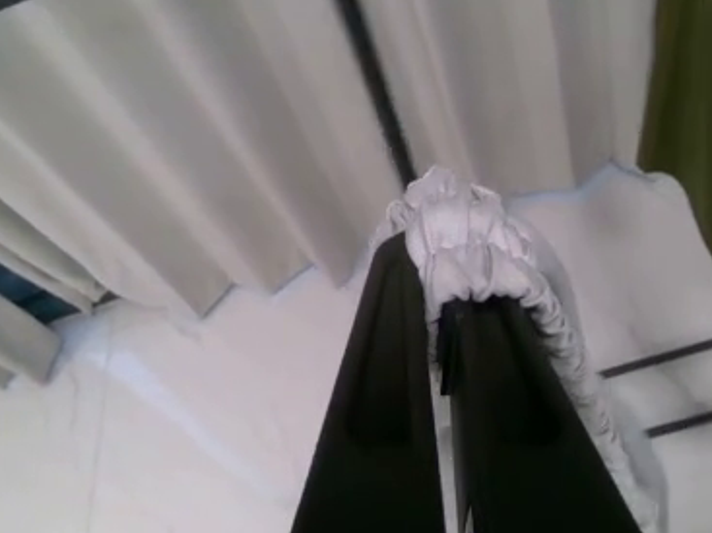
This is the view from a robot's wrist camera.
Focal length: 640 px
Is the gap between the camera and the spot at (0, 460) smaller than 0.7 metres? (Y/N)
N
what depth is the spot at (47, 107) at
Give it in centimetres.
Somewhere near 121.4 centimetres.
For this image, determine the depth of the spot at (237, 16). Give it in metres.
Maybe 1.149 metres.
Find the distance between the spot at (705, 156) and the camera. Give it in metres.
Approximately 0.798 metres.
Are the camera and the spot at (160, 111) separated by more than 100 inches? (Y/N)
N
